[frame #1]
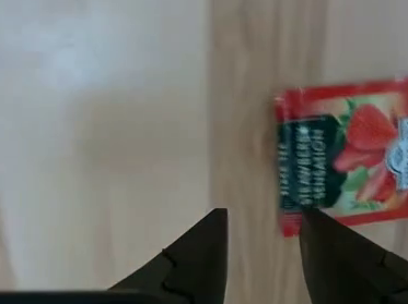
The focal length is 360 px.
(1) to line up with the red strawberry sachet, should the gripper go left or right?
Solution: right
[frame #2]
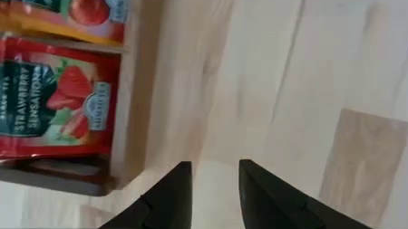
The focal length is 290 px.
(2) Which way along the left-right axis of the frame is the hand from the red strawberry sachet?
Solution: right
